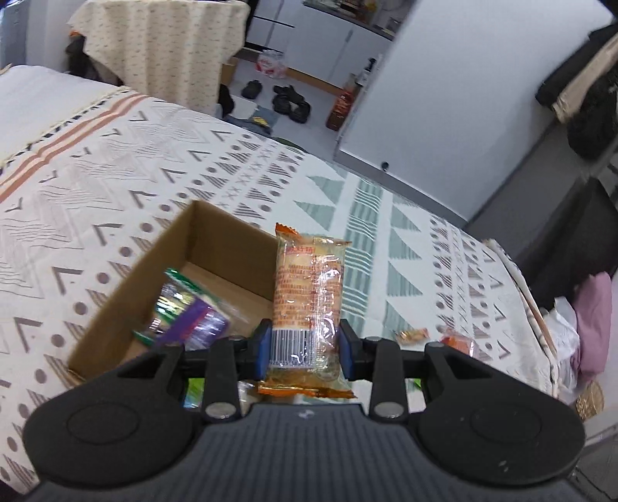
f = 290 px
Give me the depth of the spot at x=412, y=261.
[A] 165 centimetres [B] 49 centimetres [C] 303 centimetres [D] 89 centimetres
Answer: B
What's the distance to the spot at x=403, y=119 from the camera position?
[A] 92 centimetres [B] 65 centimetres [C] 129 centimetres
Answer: C
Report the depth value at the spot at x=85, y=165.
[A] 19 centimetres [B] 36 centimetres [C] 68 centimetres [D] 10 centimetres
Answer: B
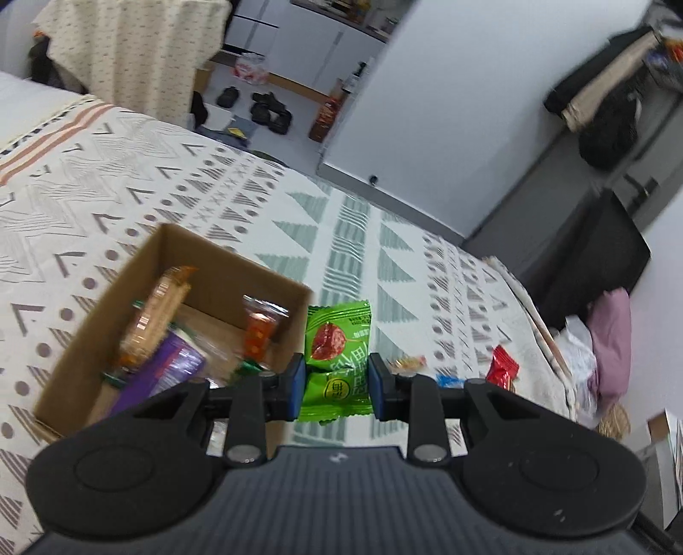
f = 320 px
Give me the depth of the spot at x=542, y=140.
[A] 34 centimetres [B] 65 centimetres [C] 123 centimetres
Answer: C
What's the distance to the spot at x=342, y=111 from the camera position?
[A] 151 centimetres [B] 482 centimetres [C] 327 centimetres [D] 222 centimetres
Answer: A
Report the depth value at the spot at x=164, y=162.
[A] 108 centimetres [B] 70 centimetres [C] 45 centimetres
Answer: C
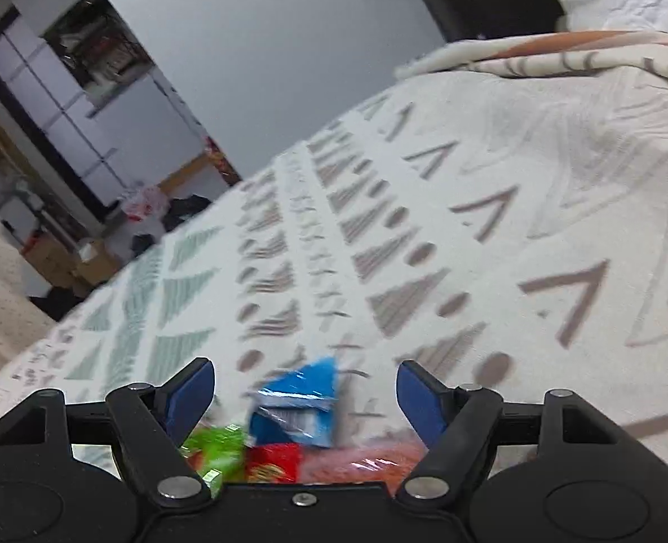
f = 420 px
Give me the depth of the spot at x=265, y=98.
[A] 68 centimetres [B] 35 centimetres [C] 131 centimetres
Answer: C
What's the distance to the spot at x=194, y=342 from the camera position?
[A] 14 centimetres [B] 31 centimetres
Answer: B
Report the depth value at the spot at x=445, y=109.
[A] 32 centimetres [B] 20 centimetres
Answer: A
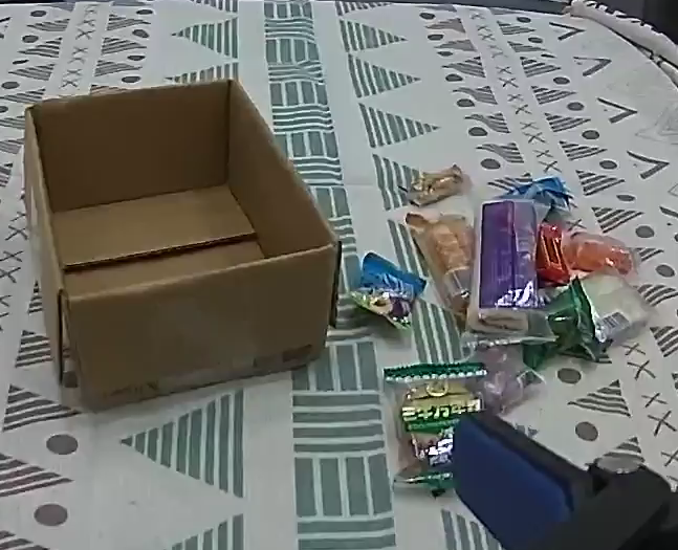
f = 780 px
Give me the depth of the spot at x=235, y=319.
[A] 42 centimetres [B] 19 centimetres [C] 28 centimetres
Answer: A
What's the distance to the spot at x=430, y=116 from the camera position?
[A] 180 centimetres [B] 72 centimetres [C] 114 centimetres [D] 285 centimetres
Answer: B
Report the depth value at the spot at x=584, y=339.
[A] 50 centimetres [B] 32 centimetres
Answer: A
